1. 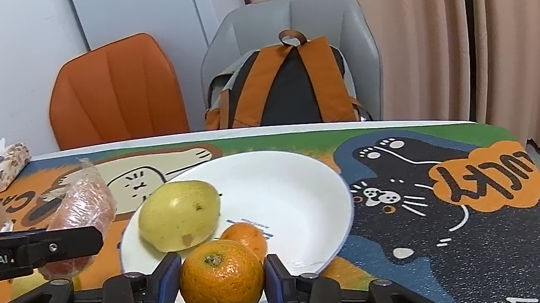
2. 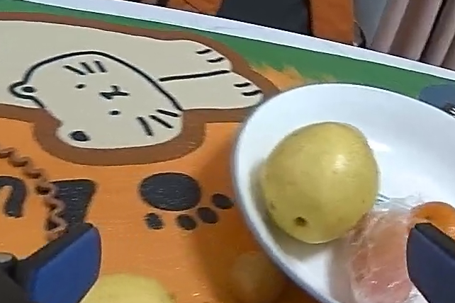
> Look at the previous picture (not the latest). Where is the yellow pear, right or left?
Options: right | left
left
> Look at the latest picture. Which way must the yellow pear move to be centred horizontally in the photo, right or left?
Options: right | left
left
